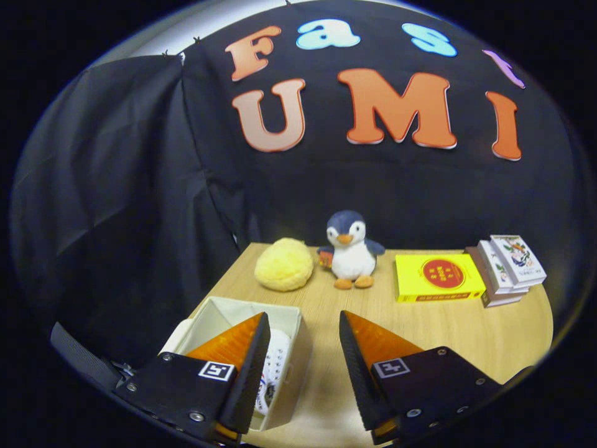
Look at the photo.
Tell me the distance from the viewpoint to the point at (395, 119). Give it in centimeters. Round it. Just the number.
49

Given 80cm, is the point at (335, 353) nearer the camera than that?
yes

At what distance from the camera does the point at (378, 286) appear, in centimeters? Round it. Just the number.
50

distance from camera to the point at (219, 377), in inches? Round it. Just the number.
2

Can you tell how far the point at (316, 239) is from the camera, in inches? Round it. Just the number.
35

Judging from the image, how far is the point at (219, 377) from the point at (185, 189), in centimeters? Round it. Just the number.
100

